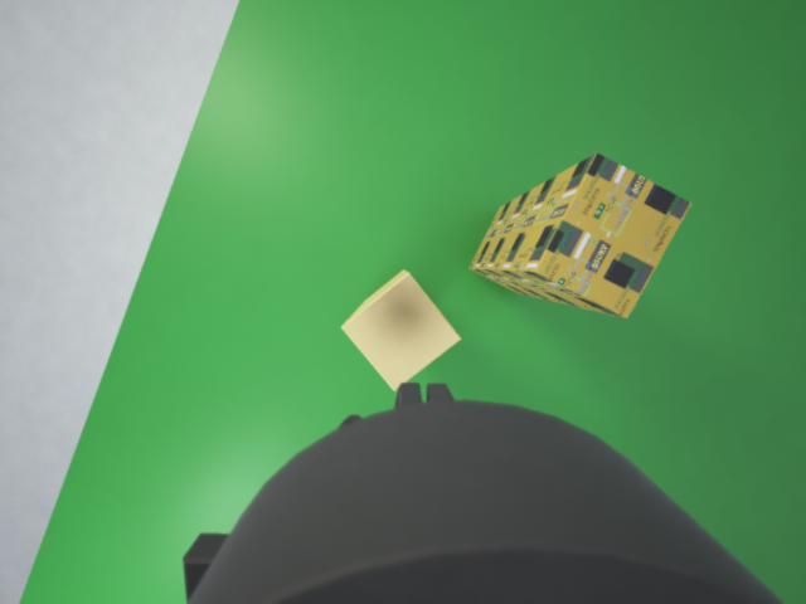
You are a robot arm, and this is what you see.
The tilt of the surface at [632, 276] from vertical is 90 deg.
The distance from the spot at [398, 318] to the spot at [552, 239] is 117 millimeters.
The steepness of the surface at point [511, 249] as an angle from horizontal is 90 deg.
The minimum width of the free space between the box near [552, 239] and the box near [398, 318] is 65 millimeters.
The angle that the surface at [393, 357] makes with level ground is 0 deg.
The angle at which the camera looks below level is 84 deg.
